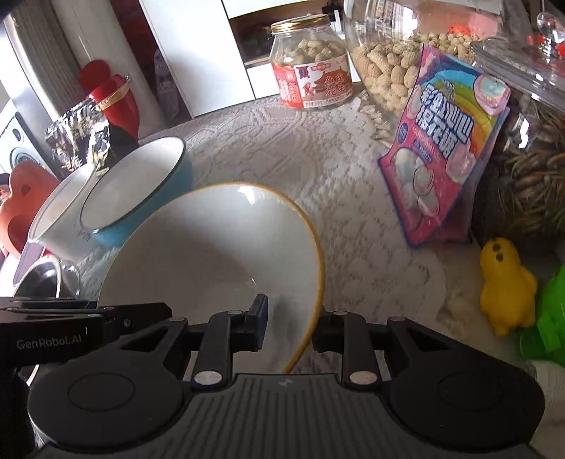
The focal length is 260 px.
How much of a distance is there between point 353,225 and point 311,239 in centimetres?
10.5

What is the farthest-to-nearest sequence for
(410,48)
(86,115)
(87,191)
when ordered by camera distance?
(86,115) → (87,191) → (410,48)

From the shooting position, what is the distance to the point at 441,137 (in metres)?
0.160

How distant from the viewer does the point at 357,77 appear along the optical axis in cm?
35.2

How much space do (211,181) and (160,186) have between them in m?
0.114

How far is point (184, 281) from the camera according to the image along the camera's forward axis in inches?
6.74

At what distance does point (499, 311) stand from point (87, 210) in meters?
0.387

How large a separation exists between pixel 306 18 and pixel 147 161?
0.961ft

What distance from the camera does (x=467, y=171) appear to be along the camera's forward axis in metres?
0.132

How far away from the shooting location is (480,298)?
148mm

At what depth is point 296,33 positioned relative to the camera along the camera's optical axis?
0.948 ft

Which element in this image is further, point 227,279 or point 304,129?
point 304,129

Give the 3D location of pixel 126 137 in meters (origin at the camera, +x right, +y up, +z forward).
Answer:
(-0.290, 0.183, 0.388)

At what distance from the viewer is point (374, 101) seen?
0.338 metres

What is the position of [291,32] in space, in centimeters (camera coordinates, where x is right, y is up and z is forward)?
(0.7, 29.3, 29.0)

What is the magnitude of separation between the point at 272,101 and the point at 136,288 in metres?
0.393

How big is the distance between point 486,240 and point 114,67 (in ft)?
5.902

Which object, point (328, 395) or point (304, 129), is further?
point (304, 129)

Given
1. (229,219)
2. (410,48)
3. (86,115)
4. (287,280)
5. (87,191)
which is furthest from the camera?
(86,115)

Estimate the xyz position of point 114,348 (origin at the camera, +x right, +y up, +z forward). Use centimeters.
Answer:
(-5.1, -3.3, 6.1)

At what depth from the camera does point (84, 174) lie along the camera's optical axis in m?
0.310

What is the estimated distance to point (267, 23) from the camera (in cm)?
124.0
